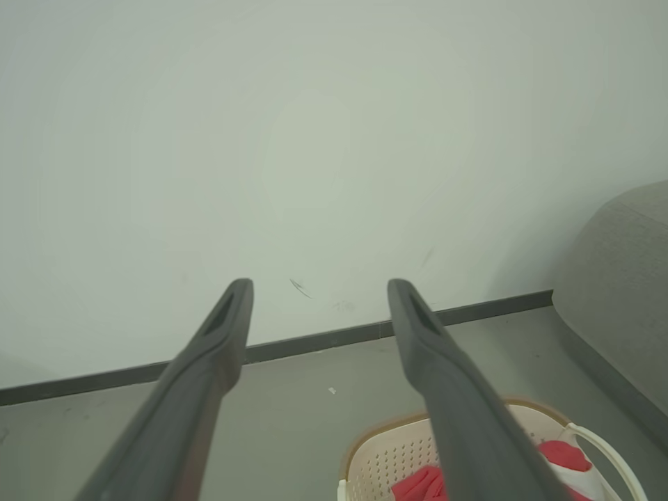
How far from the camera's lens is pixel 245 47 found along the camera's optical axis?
43.6 cm

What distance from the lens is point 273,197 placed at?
1.807 feet

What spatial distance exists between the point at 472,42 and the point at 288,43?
25.9cm

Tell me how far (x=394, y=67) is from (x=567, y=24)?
26.2 cm

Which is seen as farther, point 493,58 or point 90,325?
point 90,325

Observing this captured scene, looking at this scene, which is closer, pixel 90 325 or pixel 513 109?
pixel 513 109

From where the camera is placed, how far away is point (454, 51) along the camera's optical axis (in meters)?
0.476

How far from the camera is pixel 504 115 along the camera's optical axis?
0.534 metres

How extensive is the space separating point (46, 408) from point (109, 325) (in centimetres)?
23.9

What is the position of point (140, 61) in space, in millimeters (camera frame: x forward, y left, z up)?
(426, 252, 247)

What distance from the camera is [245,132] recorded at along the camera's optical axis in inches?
19.37

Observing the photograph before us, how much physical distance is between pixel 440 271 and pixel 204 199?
0.454 m

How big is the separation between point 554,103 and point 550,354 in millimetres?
460

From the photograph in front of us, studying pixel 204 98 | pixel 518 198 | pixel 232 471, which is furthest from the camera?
pixel 518 198

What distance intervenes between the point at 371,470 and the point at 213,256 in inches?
15.78

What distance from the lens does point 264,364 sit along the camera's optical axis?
713mm

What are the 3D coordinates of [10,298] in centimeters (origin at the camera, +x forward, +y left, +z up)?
(57.1, 57.2, -8.5)

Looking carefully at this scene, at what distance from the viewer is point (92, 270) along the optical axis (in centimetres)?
56.8

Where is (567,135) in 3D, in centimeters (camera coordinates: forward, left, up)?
(56.7, -39.3, 19.4)

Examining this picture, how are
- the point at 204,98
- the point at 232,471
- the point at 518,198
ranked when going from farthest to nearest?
the point at 518,198 > the point at 232,471 > the point at 204,98

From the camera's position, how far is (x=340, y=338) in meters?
0.726

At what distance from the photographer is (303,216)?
0.575 metres

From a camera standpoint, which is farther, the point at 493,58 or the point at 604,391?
the point at 604,391
